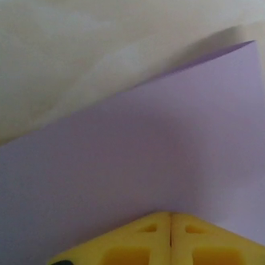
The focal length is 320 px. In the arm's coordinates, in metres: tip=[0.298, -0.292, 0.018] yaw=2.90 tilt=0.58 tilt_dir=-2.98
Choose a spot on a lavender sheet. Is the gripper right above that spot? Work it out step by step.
Lavender sheet: pixel (158, 151)
Spot straight below the gripper: (167, 225)
Gap right in the image ≈ -0.004 m
Gap up in the image ≈ 0.025 m
Image right, in the arm's axes = (cos(yaw), sin(yaw)) = (cos(2.90), sin(2.90)) = (-0.971, 0.239)
Image up, in the arm's axes = (-sin(yaw), cos(yaw)) = (-0.239, -0.971)
Move = gap right · image right + gap up · image up = -0.004 · (-0.971, 0.239) + 0.025 · (-0.239, -0.971) = (-0.002, -0.025) m
New position = tip + move = (0.298, -0.292) + (-0.002, -0.025) = (0.296, -0.317) m
Distance to move = √((-0.002)² + (-0.025)²) = 0.025 m
Lined up (within 0.02 m)? 0.025 ≥ 0.02, so no
